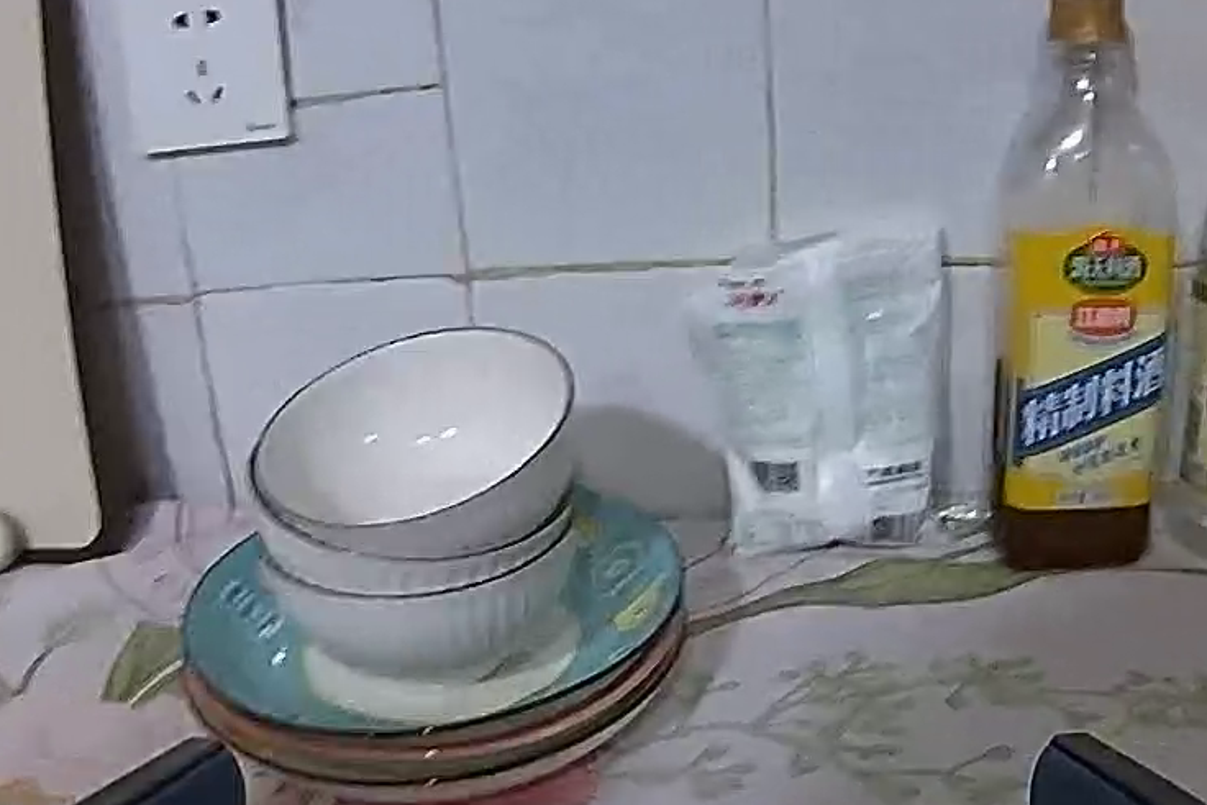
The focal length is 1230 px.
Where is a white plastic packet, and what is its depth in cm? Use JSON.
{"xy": [820, 338], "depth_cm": 55.1}
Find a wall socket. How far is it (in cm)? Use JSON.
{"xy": [202, 35], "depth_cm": 54.9}
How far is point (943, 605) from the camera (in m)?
0.526
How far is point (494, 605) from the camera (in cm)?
41.6
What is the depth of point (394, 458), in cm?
45.8
